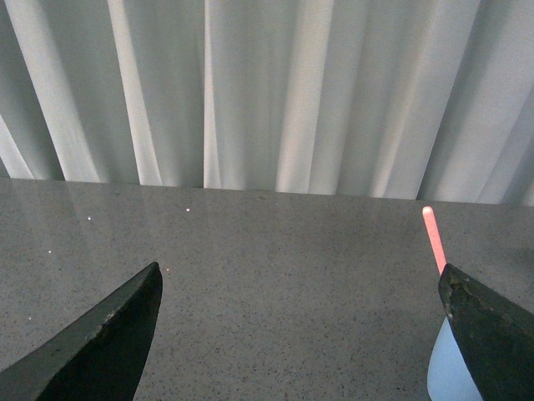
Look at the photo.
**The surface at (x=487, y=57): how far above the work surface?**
Roughly 0.272 meters.

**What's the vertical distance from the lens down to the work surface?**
Roughly 0.338 meters.

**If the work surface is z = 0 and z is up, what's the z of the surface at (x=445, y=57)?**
Roughly 0.271 meters.

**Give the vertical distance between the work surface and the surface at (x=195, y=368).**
Roughly 0.000 meters.

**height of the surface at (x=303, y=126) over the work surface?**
Roughly 0.145 meters.

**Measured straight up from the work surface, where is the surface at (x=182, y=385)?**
Roughly 0.000 meters.

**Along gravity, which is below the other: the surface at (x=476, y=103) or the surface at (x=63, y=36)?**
The surface at (x=476, y=103).

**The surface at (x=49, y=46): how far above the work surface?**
Roughly 0.261 meters.

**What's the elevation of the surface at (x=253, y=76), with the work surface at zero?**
Roughly 0.223 meters.

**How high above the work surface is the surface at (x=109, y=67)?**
Roughly 0.227 meters.

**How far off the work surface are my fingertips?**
Roughly 0.266 meters.

